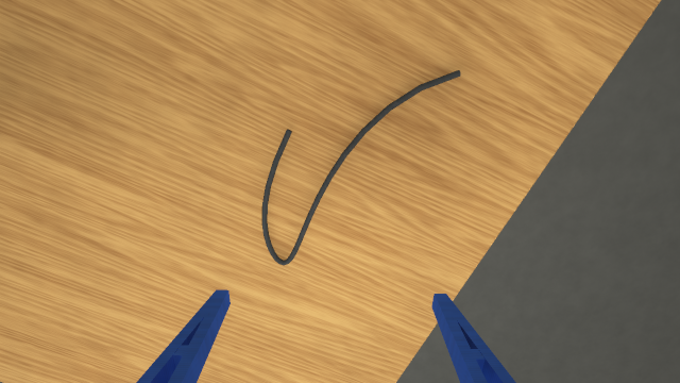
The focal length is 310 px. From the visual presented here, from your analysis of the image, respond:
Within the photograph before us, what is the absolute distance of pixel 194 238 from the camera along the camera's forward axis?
0.921 ft

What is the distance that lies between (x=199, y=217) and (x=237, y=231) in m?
0.035

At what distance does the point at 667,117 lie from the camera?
869 mm

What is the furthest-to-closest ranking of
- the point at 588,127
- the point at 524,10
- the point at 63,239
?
1. the point at 588,127
2. the point at 63,239
3. the point at 524,10

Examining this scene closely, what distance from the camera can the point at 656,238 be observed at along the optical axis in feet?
3.235

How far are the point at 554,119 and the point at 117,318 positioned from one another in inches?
17.22

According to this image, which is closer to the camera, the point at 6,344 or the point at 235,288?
the point at 235,288

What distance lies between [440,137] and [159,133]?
0.227 meters

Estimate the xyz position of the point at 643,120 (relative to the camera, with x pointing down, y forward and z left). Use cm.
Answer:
(-20.0, 87.4, -85.8)

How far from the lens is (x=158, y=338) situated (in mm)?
318

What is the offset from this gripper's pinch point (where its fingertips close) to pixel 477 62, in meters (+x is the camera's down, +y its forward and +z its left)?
(-0.135, 0.115, -0.105)

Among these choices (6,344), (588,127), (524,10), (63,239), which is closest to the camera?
(524,10)

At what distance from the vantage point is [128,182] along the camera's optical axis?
0.265 meters

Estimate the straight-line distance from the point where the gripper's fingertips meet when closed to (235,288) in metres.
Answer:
0.214

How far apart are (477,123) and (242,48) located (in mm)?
188

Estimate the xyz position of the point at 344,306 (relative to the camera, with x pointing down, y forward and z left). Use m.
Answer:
(0.112, 0.300, -0.005)

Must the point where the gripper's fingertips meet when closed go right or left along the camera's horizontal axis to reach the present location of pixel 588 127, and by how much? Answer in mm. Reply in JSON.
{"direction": "right", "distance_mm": 712}

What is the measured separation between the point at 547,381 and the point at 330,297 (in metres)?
1.348

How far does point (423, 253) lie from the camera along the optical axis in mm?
280

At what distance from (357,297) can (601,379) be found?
144.7cm

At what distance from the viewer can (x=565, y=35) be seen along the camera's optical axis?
22.2 centimetres

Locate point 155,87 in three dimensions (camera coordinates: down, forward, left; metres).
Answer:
(-0.080, 0.240, 0.143)

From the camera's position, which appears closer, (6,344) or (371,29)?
(371,29)

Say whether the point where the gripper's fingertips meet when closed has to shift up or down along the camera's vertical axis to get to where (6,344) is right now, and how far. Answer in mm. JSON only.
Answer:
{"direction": "down", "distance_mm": 121}

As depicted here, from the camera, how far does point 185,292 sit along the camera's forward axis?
29.9 centimetres

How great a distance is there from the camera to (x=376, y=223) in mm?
272

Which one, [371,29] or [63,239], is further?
[63,239]
